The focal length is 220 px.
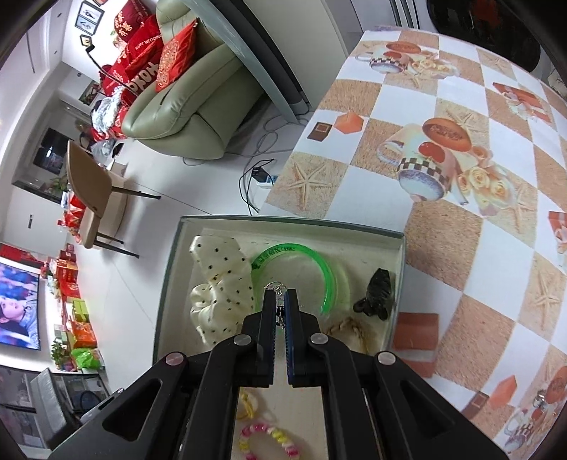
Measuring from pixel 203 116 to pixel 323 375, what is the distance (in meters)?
0.85

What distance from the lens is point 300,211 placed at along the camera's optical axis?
0.20m

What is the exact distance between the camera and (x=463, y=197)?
13.6cm

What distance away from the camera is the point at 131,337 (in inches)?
45.26

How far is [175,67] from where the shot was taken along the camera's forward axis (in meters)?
0.78

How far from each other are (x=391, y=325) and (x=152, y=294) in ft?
4.49

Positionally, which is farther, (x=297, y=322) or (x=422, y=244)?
(x=422, y=244)

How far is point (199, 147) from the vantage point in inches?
33.62

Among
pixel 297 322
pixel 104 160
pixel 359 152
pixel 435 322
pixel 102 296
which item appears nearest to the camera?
pixel 297 322

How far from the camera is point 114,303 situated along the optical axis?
4.441ft

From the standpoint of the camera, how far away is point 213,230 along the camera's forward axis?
0.23m

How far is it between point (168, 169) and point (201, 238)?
155.0 cm

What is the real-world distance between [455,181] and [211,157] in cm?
98.7

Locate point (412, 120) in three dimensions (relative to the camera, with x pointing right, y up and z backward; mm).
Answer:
(130, 112, -172)

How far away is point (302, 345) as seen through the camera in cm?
7.7

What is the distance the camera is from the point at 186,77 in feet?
1.97

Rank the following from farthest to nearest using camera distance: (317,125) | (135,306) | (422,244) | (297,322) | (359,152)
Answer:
1. (135,306)
2. (317,125)
3. (359,152)
4. (422,244)
5. (297,322)

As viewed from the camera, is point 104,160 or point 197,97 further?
point 104,160

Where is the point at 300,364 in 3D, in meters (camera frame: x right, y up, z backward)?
(0.006, -0.048, -0.069)

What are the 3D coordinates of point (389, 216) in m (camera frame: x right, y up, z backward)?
(0.085, 0.012, -0.162)

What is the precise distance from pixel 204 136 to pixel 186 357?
2.866ft

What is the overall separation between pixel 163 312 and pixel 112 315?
6.132 feet

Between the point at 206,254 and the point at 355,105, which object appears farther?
the point at 355,105
